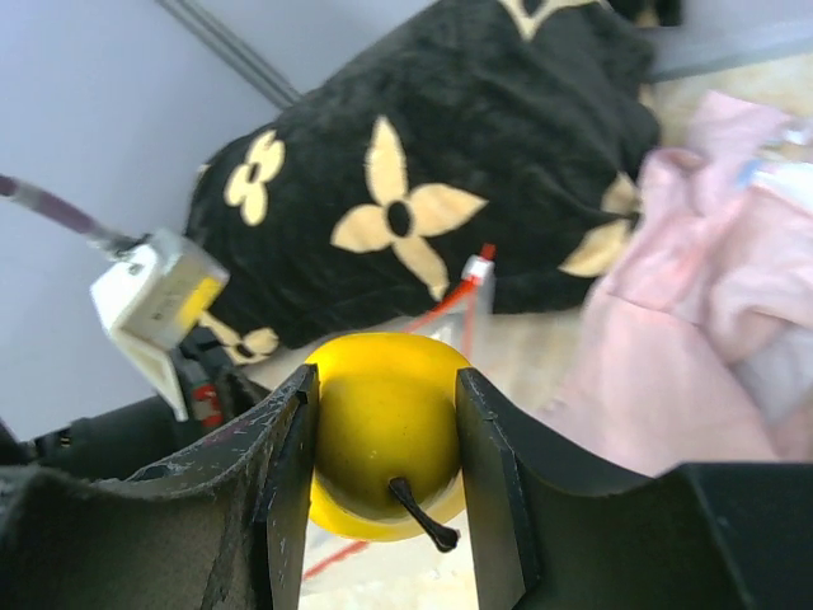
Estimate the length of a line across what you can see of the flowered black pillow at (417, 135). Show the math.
Actual span ~ 27.6 cm
Endpoints: (399, 25), (445, 293)
Span in the image = sqrt((445 - 399)**2 + (293 - 25)**2) = 272 px
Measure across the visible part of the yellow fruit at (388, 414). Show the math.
Actual span ~ 6.3 cm
Endpoints: (388, 333), (388, 540)
Span in the image = 540 - 333 = 207 px
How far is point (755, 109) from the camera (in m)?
0.41
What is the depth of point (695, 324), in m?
0.32
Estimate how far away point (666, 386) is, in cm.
31.2
